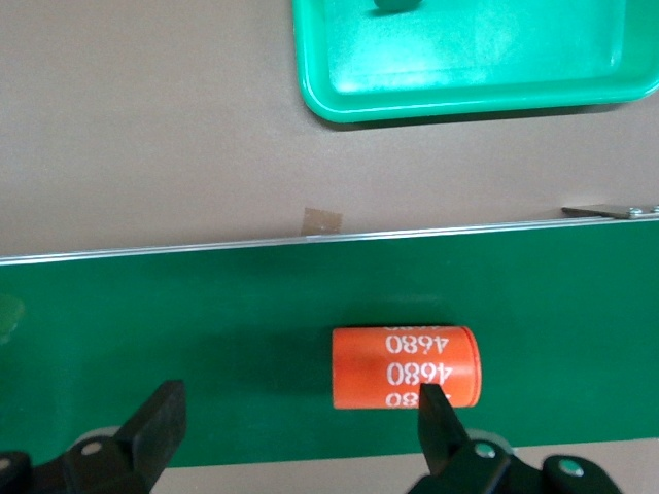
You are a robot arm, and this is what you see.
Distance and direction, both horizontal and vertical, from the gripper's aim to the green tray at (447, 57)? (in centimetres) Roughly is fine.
Right: 10 centimeters and up: 18 centimeters
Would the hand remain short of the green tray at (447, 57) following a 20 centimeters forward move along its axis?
No
